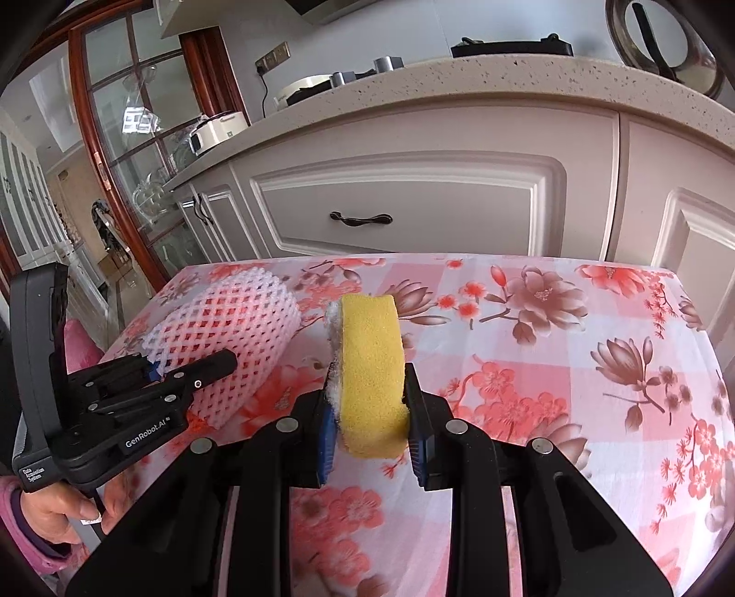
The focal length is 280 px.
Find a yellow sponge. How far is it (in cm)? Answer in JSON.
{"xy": [372, 367], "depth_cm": 10.1}
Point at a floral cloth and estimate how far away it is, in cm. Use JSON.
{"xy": [574, 367], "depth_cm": 15.3}
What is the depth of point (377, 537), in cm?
11.0
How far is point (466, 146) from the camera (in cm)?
26.5
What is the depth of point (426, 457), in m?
0.07
